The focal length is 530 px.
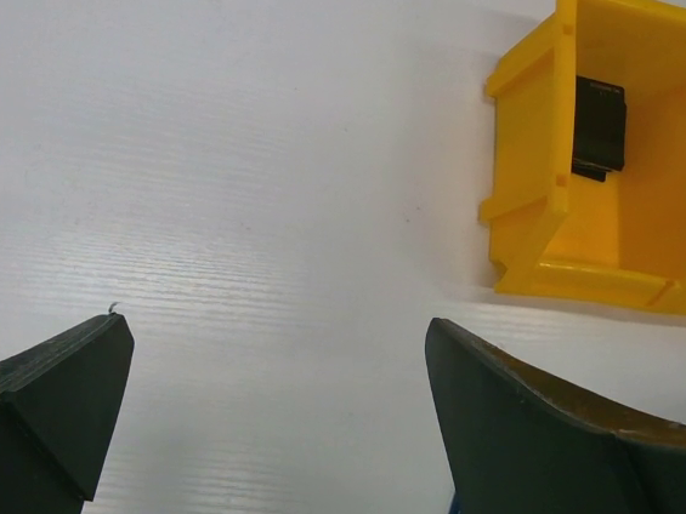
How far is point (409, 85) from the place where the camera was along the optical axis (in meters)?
0.36

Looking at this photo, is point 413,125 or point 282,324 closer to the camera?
point 282,324

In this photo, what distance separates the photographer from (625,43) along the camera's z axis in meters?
0.35

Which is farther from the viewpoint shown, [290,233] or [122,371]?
[290,233]

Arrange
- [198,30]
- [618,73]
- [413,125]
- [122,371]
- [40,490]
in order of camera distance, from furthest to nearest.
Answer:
[618,73] > [413,125] > [198,30] > [122,371] > [40,490]

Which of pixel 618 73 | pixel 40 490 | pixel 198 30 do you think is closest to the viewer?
pixel 40 490

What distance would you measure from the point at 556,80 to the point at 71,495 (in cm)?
29.9

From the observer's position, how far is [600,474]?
6.6 centimetres

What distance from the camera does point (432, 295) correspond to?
340 mm

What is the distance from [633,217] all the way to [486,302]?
12.3cm

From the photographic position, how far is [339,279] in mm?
323

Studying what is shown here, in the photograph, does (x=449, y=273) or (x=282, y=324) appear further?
(x=449, y=273)

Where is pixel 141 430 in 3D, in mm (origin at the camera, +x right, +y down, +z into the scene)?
(-110, 95, 275)

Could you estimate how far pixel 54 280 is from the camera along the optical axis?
10.79 inches

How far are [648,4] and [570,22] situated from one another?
0.06 m

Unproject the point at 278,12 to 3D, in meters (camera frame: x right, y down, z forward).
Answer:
(-0.042, -0.159, 0.341)

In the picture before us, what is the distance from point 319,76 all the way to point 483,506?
29.2cm

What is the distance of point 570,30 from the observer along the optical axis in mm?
305

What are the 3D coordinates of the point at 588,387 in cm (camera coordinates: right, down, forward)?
(16.1, 8.7, 36.2)

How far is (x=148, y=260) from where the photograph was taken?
29.1 centimetres

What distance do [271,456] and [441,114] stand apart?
0.803 ft

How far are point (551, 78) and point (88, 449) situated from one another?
299 mm

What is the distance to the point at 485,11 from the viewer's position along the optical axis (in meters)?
0.39
